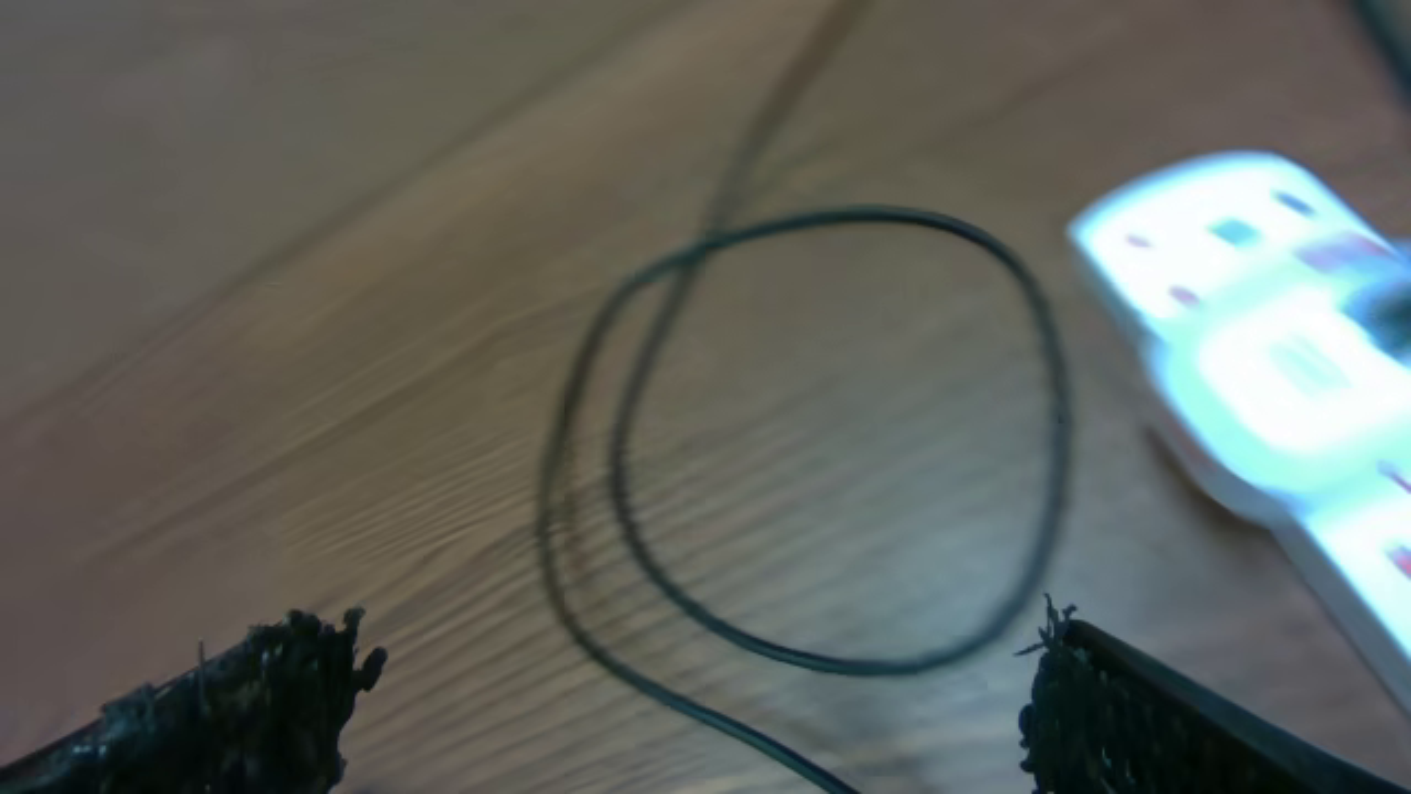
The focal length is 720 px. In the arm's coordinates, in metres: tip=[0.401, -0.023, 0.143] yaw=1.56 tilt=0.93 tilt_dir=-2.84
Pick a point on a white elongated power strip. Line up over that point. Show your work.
White elongated power strip: pixel (1257, 378)
Spot straight below the gripper: (888, 697)
Gap right in the picture ≈ 0.105 m
Gap up in the picture ≈ 0.069 m
Picture right, in the arm's axes = (cos(yaw), sin(yaw)) = (cos(1.56), sin(1.56)) = (0.011, 1.000)
Picture up, in the arm's axes = (-sin(yaw), cos(yaw)) = (-1.000, 0.011)
Move = gap right · picture right + gap up · picture up = 0.105 · (0.011, 1.000) + 0.069 · (-1.000, 0.011) = (-0.068, 0.106) m
Goal = tip + move = (0.401, -0.023) + (-0.068, 0.106) = (0.333, 0.083) m
Distance to move = √((-0.068)² + 0.106²) = 0.126 m
Lined up before the move (within 0.02 m)? 0.126 ≥ 0.02, so no
